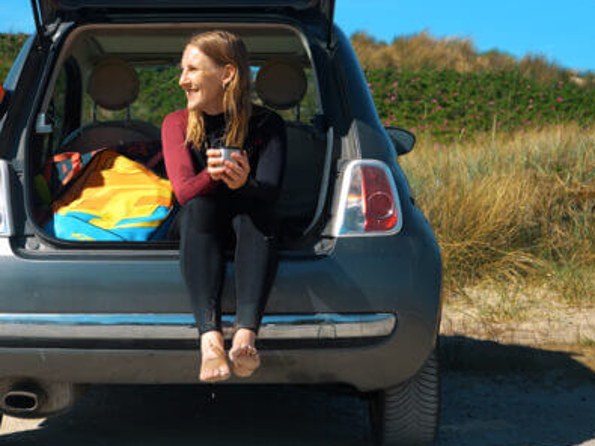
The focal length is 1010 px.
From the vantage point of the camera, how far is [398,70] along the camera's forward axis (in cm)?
2997

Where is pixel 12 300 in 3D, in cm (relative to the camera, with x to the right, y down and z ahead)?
(-93, 25, 325)

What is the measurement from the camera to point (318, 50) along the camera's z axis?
4034 mm

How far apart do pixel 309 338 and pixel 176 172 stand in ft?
2.48

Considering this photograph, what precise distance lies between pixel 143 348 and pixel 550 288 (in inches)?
225

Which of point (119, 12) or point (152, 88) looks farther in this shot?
point (152, 88)

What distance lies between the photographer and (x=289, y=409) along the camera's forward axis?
4993 mm

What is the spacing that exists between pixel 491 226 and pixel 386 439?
17.8 feet

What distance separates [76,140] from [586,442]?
242 cm

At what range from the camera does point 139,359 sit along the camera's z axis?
10.8ft

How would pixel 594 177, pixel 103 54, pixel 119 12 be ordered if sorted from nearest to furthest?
pixel 119 12 < pixel 103 54 < pixel 594 177

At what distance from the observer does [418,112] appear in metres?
24.0

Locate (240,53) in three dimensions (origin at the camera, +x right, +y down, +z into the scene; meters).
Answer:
(-0.21, -0.61, 3.59)

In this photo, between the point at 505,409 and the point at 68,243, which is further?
the point at 505,409

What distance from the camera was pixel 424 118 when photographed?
23.4m

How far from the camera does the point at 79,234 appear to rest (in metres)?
3.54

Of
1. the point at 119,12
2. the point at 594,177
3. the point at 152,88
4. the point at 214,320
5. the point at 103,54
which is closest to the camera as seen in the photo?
the point at 214,320

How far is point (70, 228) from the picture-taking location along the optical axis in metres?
3.54

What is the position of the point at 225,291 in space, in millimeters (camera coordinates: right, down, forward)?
(-237, 221, 3272)

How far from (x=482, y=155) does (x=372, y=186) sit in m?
8.04

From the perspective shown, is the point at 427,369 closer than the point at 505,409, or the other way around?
the point at 427,369

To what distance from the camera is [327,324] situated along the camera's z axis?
3.31 m

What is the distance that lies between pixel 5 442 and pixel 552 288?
539cm
